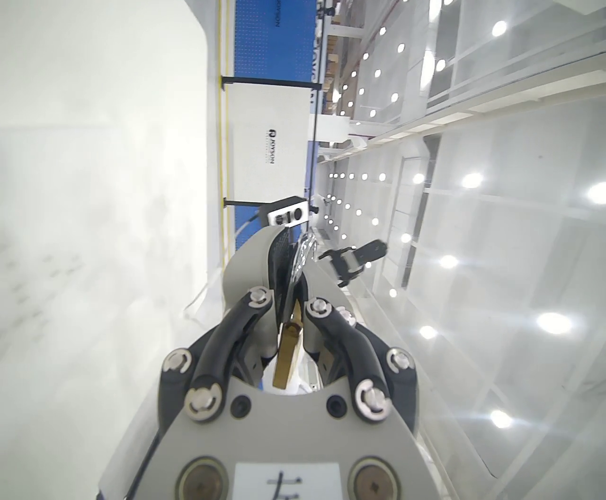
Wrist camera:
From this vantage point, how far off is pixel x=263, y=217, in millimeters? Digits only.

305

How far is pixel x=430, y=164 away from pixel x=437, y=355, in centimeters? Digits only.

533

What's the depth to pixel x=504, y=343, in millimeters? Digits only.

4519

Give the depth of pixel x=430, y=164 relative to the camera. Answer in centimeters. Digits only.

621

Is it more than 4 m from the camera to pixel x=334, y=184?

Yes

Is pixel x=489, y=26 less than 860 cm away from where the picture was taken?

Yes

